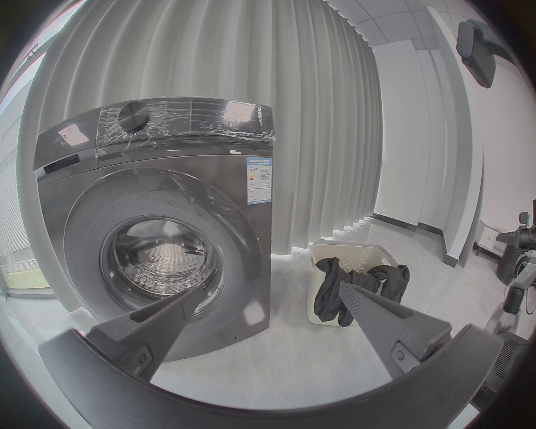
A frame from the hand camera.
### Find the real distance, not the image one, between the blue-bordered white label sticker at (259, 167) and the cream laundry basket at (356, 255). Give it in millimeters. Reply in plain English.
~673mm

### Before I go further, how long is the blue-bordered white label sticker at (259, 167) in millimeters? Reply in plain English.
around 108mm

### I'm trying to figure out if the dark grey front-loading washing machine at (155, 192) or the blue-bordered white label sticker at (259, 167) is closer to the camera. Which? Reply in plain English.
The dark grey front-loading washing machine, I think.

